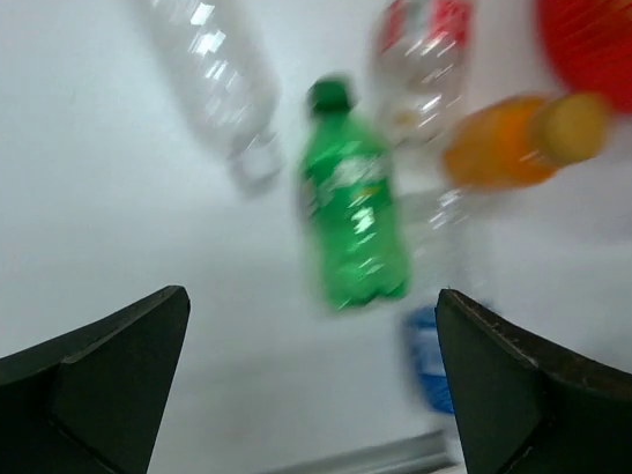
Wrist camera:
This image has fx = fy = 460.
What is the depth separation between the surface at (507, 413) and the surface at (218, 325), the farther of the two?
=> 245 millimeters
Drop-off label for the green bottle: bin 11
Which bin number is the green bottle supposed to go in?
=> Bin 11
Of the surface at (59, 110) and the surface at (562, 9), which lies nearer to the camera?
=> the surface at (59, 110)
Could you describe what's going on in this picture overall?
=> Several plastic bottles and other items are scattered on a pale, smooth surface, seen slightly blurred from above. A green bottle lies near the middle, with clear, orange and blue items and something red around it. Two dark gripper fingers reach in from the lower corners.
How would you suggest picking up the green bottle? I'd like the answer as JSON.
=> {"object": "green bottle", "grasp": "close the fingers across the sides of the body", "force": "gentle, since thin plastic may crush", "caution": "avoid bumping the neighbouring bottles"}
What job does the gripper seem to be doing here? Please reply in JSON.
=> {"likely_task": "picking up or sorting plastic bottles", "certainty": "moderate", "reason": "an open gripper is held over a surface with scattered bottles"}
